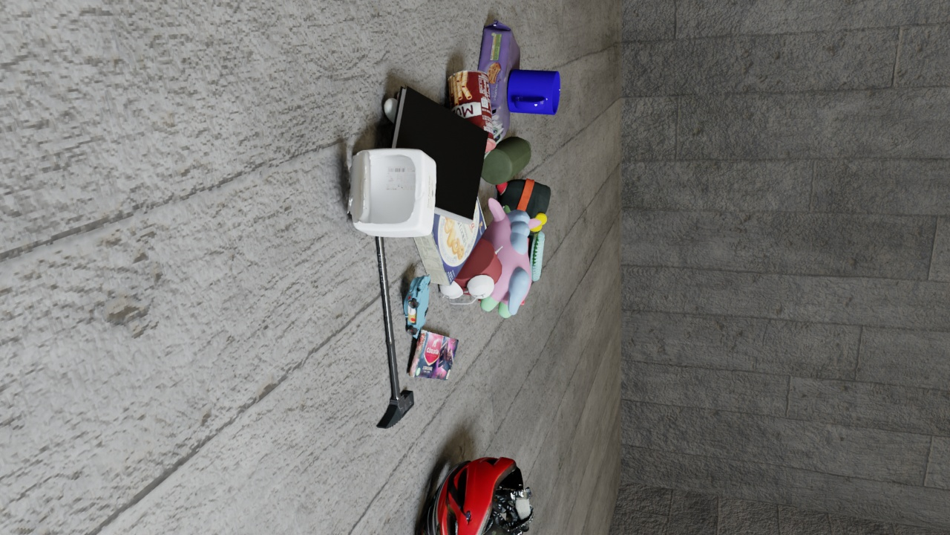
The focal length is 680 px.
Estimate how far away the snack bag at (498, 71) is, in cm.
129.6
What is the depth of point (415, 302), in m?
1.01
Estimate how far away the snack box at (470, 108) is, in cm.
112.2
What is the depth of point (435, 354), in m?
1.10
